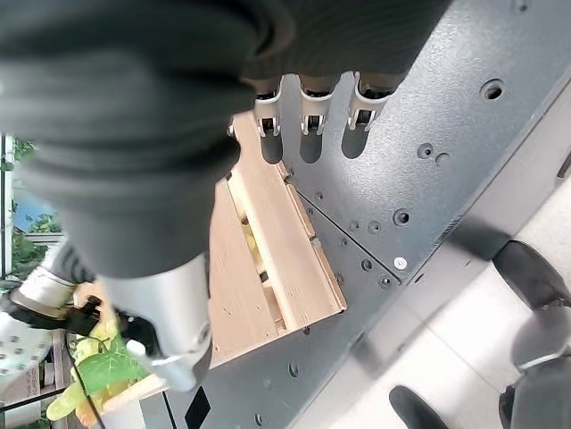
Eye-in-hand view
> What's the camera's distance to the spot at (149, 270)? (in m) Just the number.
0.064
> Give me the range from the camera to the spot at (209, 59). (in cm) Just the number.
4.8
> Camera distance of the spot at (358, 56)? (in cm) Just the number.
7.5
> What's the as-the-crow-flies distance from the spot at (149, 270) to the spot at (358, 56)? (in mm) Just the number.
75
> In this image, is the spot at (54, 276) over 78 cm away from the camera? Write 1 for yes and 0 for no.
0
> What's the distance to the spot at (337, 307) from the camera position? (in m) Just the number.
0.230
